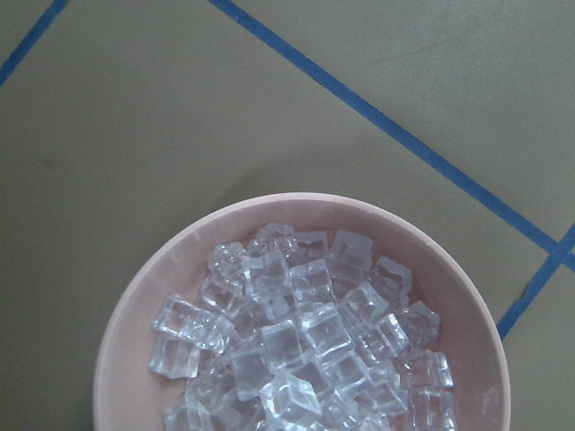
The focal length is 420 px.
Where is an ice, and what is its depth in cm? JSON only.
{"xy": [174, 359], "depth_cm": 25.1}
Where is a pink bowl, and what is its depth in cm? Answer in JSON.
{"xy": [132, 395], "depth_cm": 23.4}
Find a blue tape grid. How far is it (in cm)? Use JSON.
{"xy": [558, 250], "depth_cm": 29.8}
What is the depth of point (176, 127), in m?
0.307
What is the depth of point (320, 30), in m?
0.307
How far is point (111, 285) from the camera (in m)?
0.304
